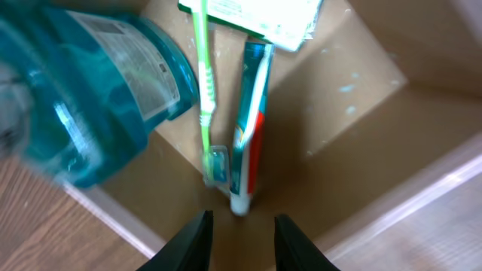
TCP to the bottle at (98,79), side/vertical/depth components?
1) right: 5 centimetres, down: 5 centimetres, forward: 2 centimetres
2) left: 5 centimetres, down: 5 centimetres, forward: 2 centimetres
3) right: 5 centimetres, up: 5 centimetres, forward: 2 centimetres
4) left: 5 centimetres, up: 5 centimetres, forward: 2 centimetres
Answer: 4
